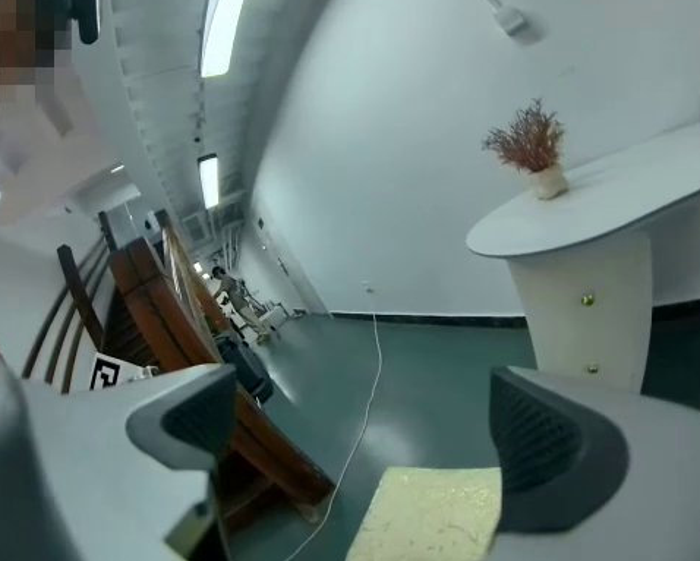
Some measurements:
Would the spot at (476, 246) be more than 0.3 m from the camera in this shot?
Yes.

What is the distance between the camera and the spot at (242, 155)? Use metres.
2.529 m.

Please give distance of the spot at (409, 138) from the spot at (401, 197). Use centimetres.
33.8 cm.

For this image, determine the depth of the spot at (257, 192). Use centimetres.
282.7 cm.

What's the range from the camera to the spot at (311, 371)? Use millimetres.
2059 mm.

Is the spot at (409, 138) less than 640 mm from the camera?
No.

